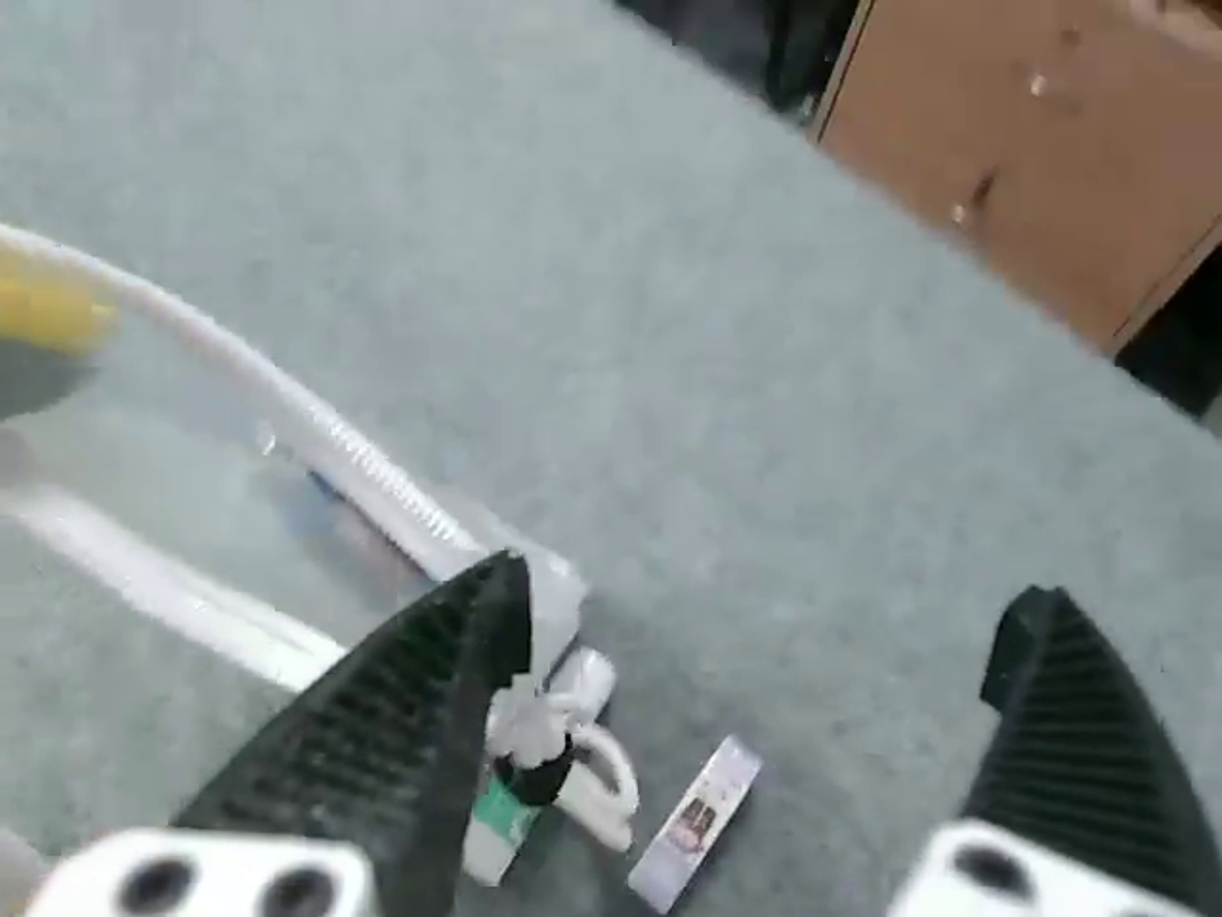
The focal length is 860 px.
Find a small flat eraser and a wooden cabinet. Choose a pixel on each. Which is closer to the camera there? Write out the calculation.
Small flat eraser: pixel (695, 828), depth ≈ 29.1 cm
Wooden cabinet: pixel (1032, 136), depth ≈ 105.3 cm
Compare the depths: 29.1 < 105.3
Closer: small flat eraser
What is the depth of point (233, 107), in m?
0.482
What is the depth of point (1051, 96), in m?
1.016
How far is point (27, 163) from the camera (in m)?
0.441
